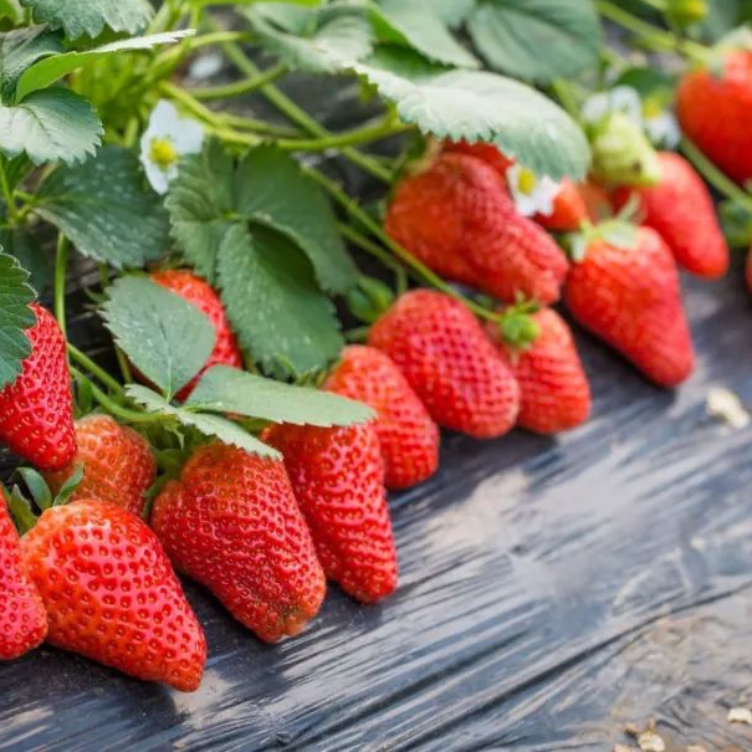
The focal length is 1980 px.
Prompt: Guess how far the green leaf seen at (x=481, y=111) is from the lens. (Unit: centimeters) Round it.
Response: 55

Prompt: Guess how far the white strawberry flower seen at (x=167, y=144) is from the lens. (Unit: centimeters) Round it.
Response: 57

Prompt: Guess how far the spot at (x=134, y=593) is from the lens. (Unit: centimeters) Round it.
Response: 50

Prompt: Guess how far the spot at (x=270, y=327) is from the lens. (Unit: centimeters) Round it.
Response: 57

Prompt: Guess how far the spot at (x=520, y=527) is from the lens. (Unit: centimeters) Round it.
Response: 61

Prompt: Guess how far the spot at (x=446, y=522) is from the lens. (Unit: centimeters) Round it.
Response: 60

